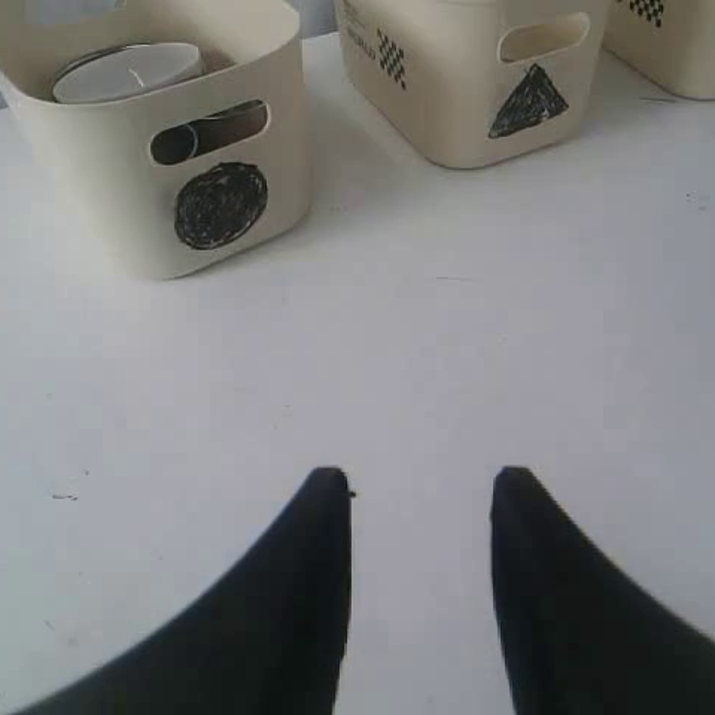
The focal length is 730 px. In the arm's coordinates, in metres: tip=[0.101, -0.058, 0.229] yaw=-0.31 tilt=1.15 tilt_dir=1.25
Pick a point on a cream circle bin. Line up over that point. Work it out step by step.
Cream circle bin: pixel (219, 209)
Spot straight below the gripper: below the image
Offset right in the image ≈ -0.125 m
Offset up in the image ≈ 0.337 m
Image right, in the arm's axes = (cos(yaw), sin(yaw)) = (cos(-0.31), sin(-0.31)) = (0.952, -0.305)
Image up, in the arm's axes = (-sin(yaw), cos(yaw)) = (0.305, 0.952)
Move = offset right · image right + offset up · image up = -0.125 · (0.952, -0.305) + 0.337 · (0.305, 0.952) = (-0.016, 0.359) m
New position = tip + move = (0.101, -0.058) + (-0.016, 0.359) = (0.085, 0.301) m
Distance to move = √((-0.016)² + 0.359²) = 0.359 m
Lined up already (within 0.02 m)? 0.359 ≥ 0.02, so no
